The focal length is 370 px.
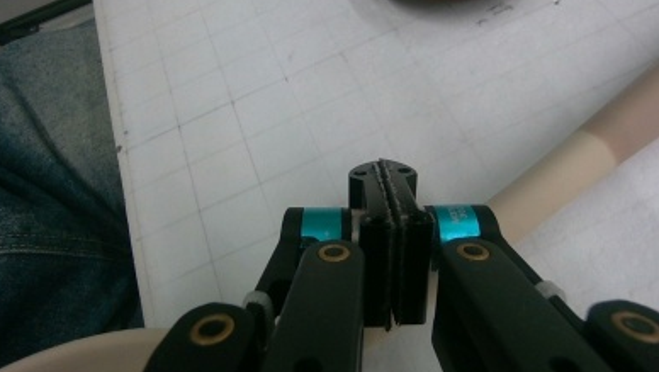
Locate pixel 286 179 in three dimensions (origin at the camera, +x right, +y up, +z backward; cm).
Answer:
(-1.5, 0.2, -13.2)

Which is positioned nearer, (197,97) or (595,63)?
(595,63)

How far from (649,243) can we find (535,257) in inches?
1.24

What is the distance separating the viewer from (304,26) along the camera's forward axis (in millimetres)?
157

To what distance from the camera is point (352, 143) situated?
0.132 metres

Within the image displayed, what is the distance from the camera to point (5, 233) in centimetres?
20.6

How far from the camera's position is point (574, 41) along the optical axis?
130 mm

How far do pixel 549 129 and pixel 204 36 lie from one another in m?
0.146

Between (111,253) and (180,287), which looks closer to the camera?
(180,287)

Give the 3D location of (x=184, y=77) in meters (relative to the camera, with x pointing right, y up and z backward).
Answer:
(-0.062, 0.047, -0.159)

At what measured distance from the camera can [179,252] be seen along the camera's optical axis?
0.131 metres

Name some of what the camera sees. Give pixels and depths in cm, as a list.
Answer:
- beige handle (576, 172): 10.3 cm

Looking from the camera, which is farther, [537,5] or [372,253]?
[537,5]

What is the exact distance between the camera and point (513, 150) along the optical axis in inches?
4.72

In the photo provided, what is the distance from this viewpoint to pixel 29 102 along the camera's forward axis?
0.262m

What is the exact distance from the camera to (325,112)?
13.9cm

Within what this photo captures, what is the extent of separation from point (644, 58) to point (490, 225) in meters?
0.104
